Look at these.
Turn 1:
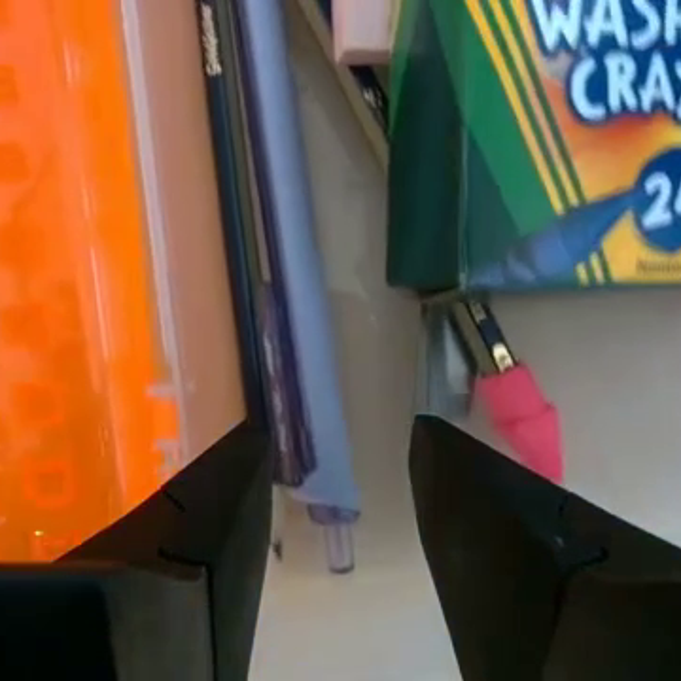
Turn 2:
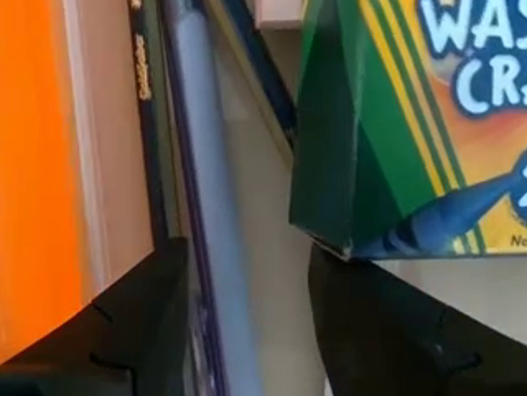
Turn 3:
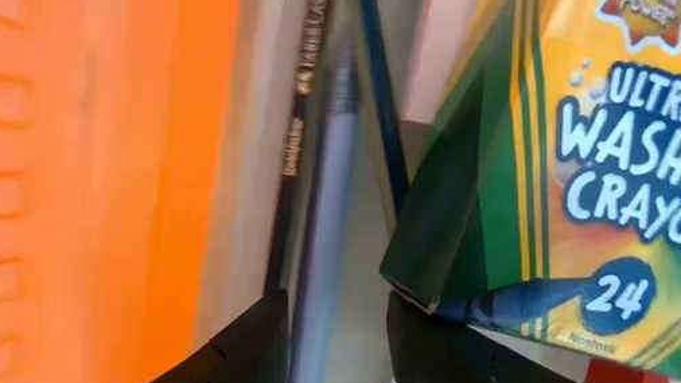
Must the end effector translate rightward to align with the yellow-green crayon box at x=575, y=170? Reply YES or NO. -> YES
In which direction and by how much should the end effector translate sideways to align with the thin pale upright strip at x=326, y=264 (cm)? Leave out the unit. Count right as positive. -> -0.2
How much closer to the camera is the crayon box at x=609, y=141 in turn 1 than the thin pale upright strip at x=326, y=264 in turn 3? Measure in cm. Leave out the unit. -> 2.1
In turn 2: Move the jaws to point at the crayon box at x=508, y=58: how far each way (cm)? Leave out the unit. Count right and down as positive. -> (3.6, -4.5)
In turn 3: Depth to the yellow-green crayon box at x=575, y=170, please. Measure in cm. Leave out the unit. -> 7.6
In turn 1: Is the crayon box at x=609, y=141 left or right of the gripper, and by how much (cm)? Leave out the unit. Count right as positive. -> 4.4
